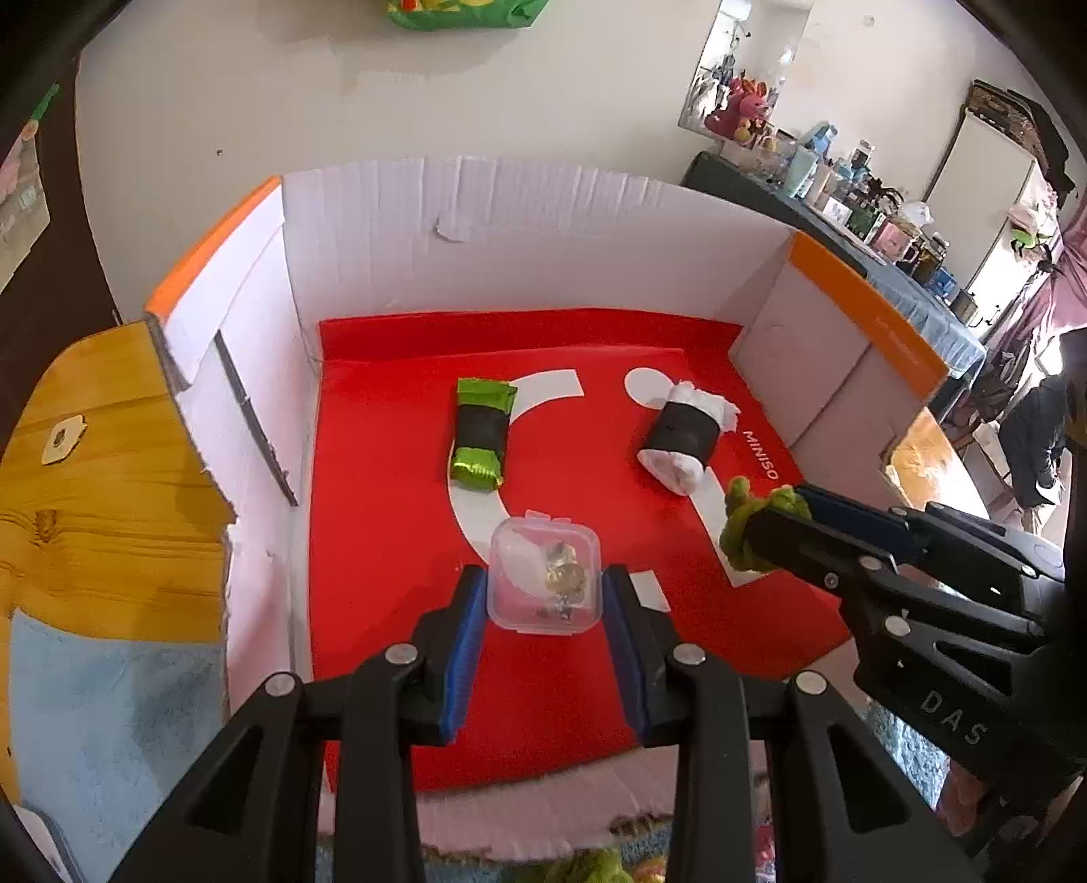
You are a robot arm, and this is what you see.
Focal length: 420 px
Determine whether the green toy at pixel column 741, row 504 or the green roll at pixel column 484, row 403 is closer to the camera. the green toy
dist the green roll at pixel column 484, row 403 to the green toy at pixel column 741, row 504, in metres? approximately 0.118 metres
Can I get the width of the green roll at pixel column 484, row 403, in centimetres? approximately 2.1 centimetres
